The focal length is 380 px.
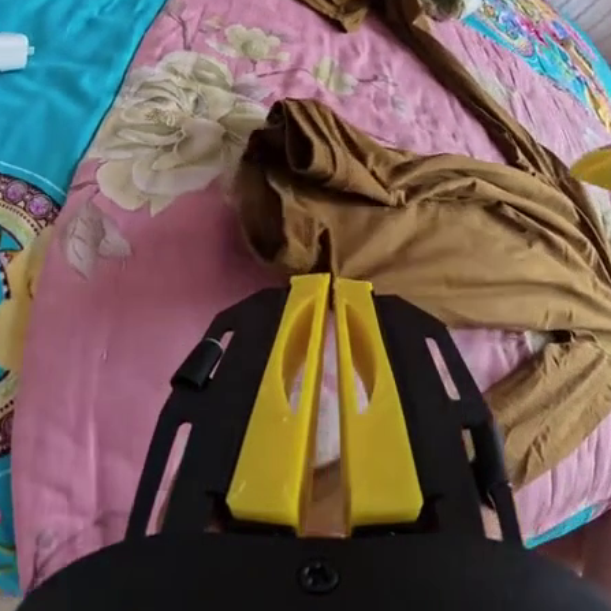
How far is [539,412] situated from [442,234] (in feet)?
0.61

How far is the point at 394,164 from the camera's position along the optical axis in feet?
0.97

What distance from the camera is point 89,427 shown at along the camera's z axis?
0.580 ft

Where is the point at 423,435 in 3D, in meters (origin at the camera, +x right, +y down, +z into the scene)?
(0.023, 0.027, 0.073)

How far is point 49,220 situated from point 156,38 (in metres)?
0.20

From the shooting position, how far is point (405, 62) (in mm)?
410

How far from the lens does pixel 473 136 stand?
0.41 metres

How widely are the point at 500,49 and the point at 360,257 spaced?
26.34 inches

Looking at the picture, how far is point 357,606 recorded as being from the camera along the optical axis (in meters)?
0.04

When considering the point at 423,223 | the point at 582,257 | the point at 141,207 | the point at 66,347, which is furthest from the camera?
the point at 582,257

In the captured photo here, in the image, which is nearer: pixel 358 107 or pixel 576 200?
pixel 358 107

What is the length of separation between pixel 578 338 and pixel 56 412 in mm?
474

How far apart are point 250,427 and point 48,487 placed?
0.16 metres

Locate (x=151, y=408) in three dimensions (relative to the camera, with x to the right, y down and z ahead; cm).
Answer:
(-8.1, 5.4, 19.2)

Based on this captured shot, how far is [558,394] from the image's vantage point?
31.6 centimetres

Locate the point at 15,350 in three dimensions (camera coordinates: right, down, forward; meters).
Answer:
(-0.157, 0.027, 0.175)

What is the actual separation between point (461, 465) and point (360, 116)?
34.6 cm

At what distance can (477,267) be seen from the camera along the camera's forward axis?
12.44 inches

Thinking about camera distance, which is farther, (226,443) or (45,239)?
(45,239)

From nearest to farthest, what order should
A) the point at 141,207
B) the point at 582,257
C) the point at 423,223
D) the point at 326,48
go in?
the point at 141,207, the point at 423,223, the point at 326,48, the point at 582,257

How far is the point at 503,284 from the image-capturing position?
1.078ft

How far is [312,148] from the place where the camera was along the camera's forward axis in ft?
0.81

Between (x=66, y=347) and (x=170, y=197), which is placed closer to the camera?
(x=66, y=347)
